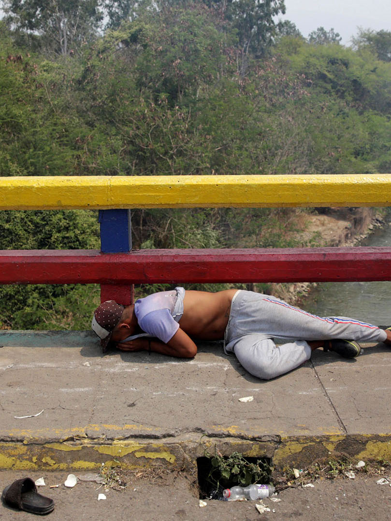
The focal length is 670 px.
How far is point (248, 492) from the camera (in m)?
2.75
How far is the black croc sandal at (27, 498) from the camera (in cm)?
254.3
